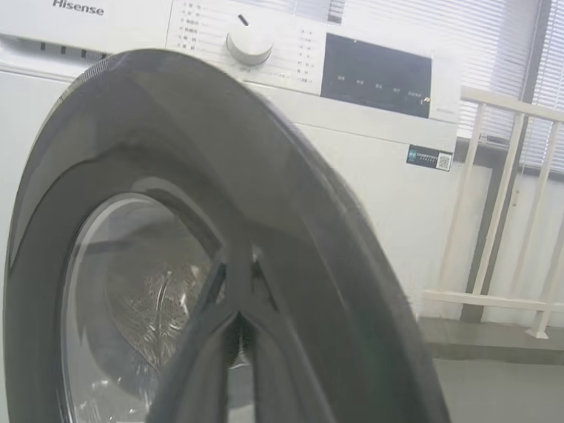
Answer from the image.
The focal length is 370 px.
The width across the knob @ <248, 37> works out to 0.051 meters.
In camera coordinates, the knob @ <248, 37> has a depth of 0.413 meters.
